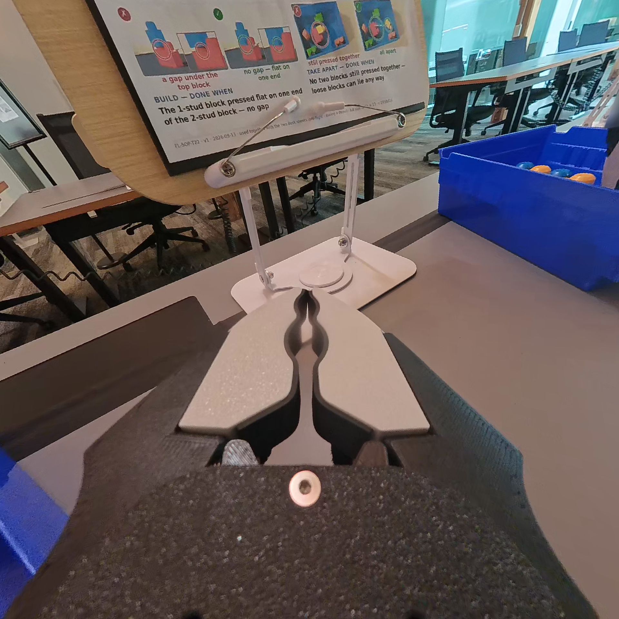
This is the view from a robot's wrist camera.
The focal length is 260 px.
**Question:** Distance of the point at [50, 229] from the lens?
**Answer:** 1144 mm

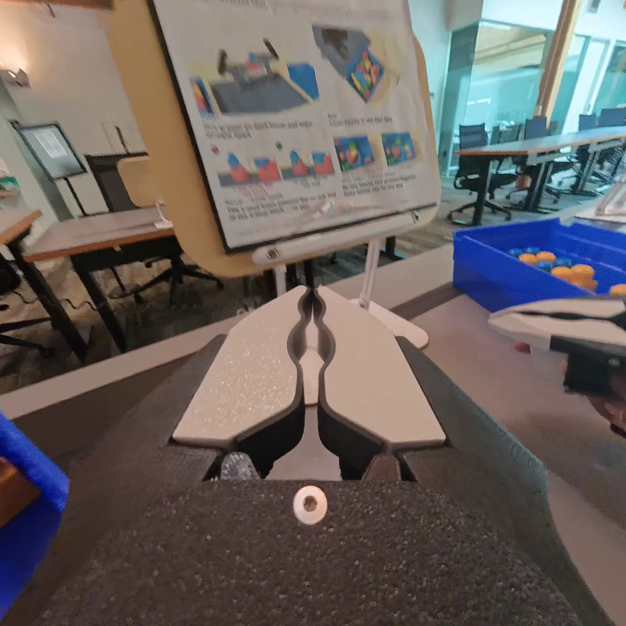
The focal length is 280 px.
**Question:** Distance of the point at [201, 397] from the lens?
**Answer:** 73 mm

